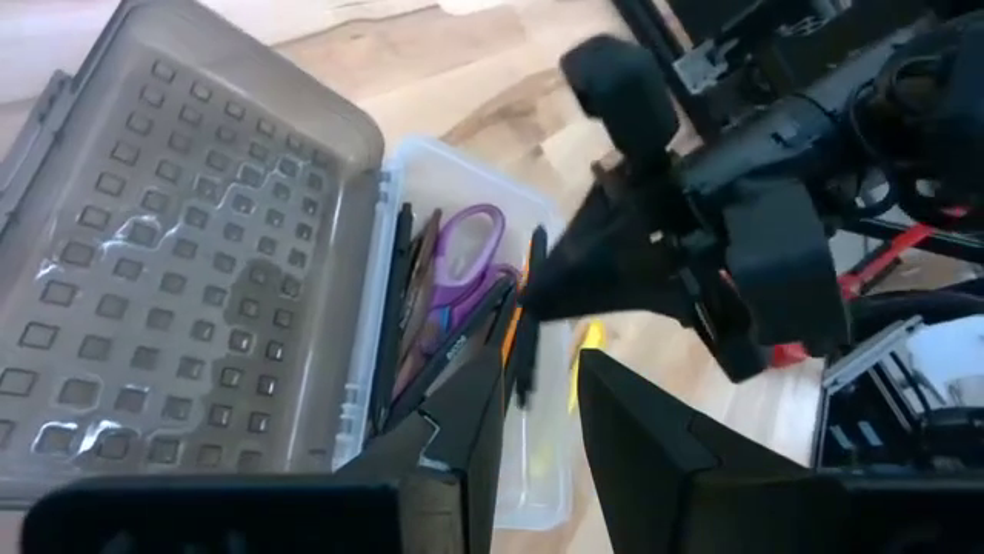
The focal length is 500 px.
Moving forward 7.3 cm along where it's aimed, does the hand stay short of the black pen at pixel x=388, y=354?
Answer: Yes.
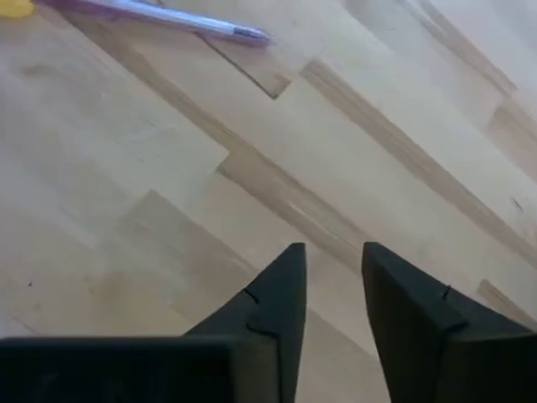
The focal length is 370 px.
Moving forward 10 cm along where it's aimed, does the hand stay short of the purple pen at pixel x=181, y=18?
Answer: Yes.
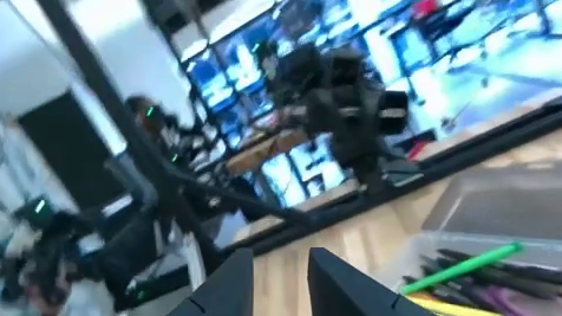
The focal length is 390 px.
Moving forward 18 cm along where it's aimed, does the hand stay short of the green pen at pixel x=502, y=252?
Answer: Yes.
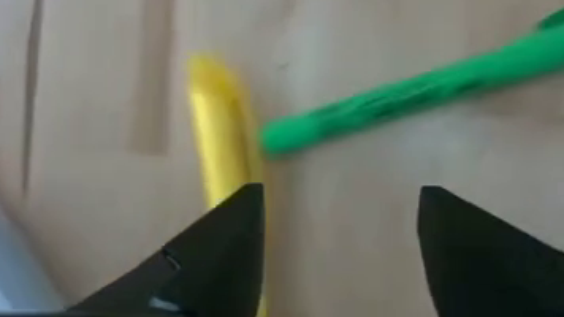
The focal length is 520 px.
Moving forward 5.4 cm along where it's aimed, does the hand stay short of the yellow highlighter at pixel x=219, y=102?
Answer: No.
